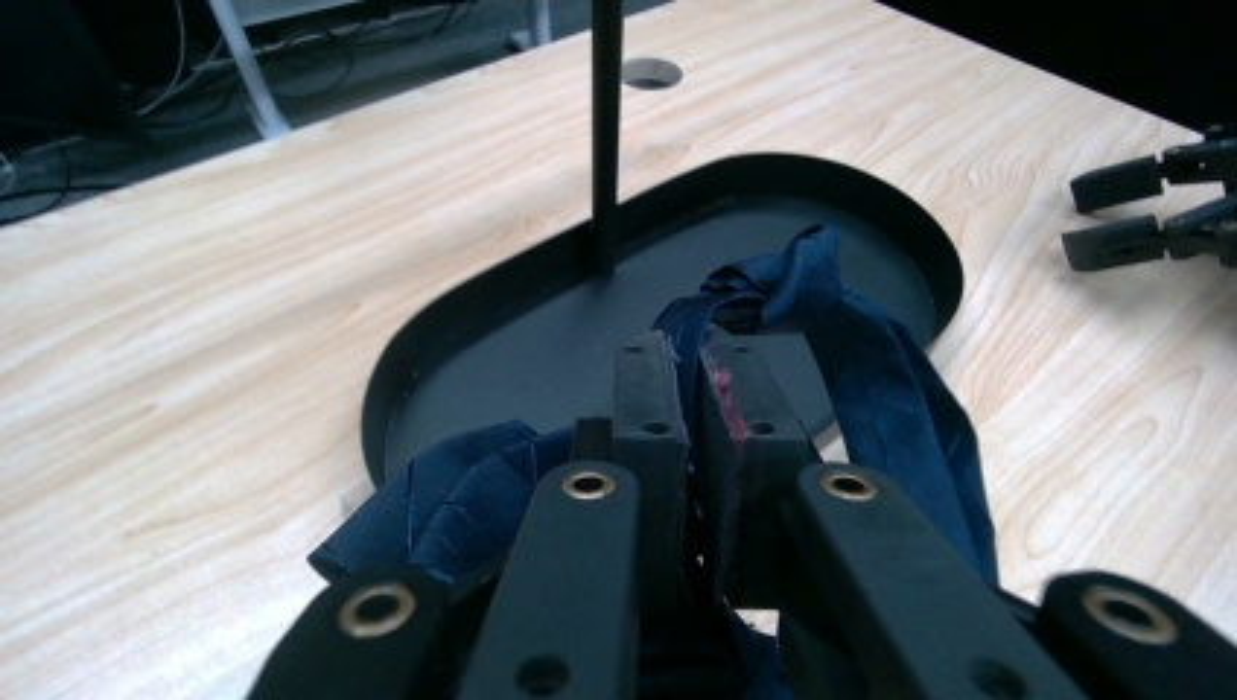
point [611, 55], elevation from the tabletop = 4.8 inches
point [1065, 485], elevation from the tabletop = 0.0 inches
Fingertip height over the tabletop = 5.7 inches
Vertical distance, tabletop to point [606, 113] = 3.9 inches
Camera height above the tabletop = 9.3 inches
